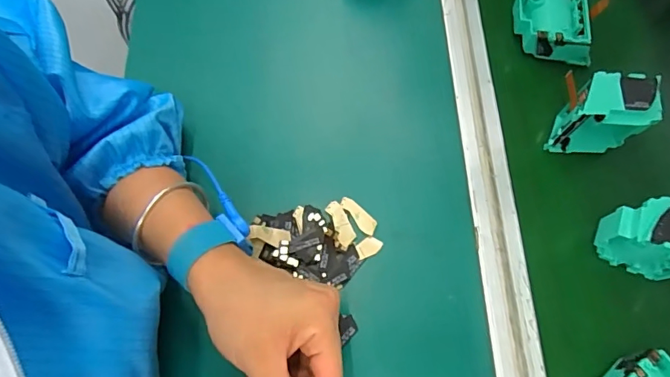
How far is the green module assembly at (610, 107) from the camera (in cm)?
39.6
